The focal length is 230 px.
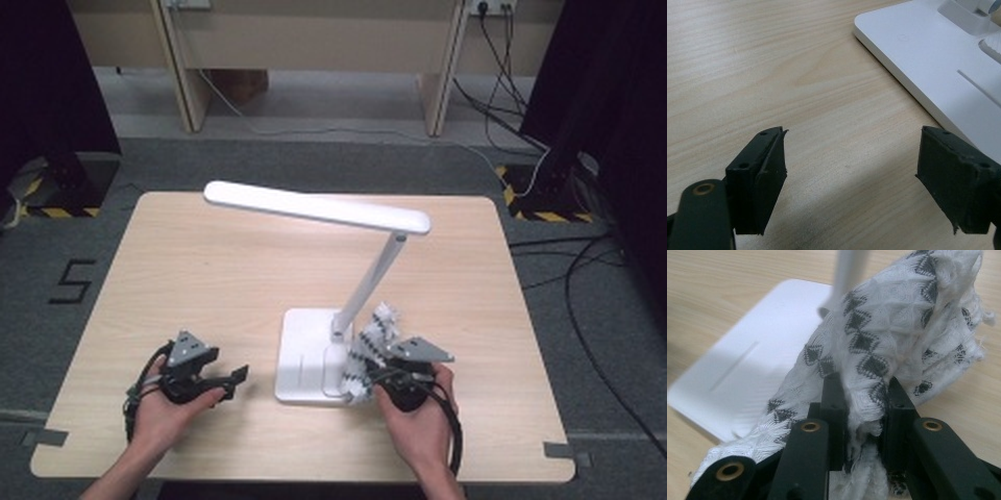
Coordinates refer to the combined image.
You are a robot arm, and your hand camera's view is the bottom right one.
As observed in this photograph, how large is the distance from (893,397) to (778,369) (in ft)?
0.372

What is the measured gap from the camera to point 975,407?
154mm

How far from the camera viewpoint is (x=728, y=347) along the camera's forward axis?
0.200 m

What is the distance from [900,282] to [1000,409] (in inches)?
5.00

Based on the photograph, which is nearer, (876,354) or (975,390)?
(876,354)

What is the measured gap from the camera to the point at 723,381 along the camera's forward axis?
0.582 feet

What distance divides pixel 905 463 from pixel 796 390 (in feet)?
0.170

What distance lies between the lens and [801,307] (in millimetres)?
214

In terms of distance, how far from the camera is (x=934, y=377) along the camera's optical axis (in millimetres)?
116

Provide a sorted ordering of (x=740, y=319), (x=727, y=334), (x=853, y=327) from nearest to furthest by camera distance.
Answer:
(x=853, y=327) < (x=727, y=334) < (x=740, y=319)

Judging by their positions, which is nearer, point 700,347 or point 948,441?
point 948,441

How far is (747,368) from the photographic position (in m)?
0.181

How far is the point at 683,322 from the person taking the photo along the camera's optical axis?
0.828ft

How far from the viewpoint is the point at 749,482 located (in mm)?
53

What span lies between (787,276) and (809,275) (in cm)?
2.8

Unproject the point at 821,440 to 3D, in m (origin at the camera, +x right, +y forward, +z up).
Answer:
(-0.003, 0.061, -0.018)

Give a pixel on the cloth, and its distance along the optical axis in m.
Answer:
(888,339), 0.079 m

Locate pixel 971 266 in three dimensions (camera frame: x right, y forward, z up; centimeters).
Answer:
(5.3, 8.6, 4.2)
